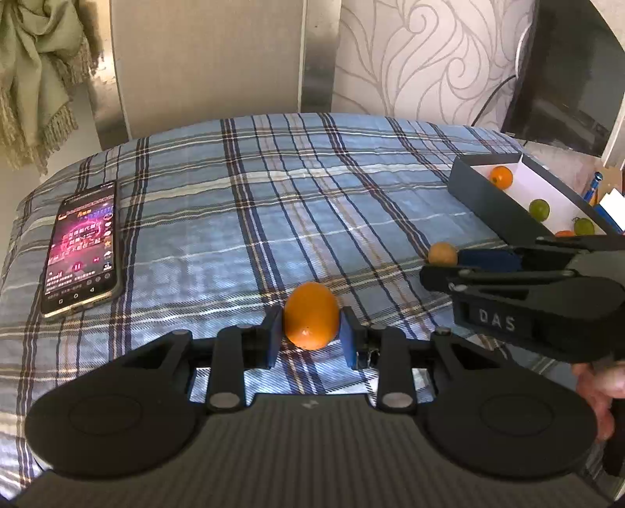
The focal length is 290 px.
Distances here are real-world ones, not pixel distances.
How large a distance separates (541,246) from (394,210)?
137 millimetres

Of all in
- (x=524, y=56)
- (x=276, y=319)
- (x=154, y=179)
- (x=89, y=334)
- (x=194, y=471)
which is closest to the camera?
(x=194, y=471)

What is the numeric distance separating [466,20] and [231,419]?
72.2 centimetres

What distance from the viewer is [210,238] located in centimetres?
21.8

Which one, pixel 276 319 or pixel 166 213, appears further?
pixel 166 213

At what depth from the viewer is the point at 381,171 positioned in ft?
1.020

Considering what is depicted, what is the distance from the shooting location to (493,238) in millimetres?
243

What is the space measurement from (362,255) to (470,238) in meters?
0.111

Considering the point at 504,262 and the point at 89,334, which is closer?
the point at 89,334

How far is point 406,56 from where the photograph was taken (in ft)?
1.530

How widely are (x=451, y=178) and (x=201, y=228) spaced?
0.843 ft

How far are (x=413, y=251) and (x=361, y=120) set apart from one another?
23.3 cm

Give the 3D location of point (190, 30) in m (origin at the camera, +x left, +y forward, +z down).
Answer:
(0.173, 0.306, -0.307)

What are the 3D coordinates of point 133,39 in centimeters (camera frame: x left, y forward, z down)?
(25.7, 27.9, -29.6)

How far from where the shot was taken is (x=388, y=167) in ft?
1.053

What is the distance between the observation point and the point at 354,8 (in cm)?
37.9

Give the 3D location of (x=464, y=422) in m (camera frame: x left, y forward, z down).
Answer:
(-0.034, 0.049, 0.039)

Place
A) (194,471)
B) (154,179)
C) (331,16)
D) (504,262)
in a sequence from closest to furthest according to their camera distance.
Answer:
(194,471)
(504,262)
(154,179)
(331,16)

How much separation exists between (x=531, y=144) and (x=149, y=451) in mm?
1092

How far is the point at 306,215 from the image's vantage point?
0.806 feet

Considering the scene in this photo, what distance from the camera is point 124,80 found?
31.7 centimetres

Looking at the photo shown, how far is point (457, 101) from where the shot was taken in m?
0.564

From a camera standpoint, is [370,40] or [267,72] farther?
[370,40]
